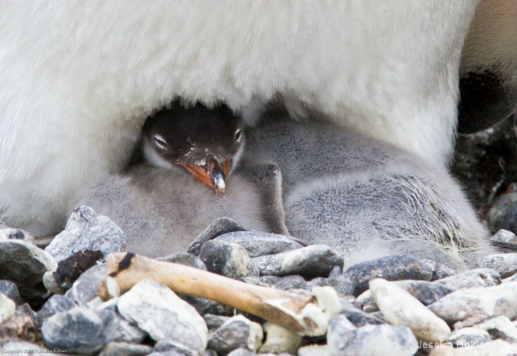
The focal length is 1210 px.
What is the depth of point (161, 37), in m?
0.593
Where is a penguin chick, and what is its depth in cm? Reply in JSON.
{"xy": [367, 195], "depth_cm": 63.3}
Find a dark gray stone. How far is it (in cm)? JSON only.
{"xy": [301, 262], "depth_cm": 55.6}
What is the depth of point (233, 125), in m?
0.665
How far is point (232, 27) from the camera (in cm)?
59.1
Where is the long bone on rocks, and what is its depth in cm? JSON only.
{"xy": [225, 291], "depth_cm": 48.6}
